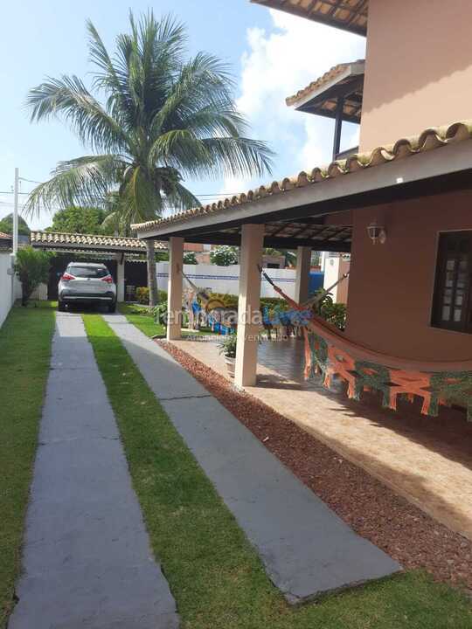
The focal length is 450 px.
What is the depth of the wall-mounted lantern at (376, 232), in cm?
602.7
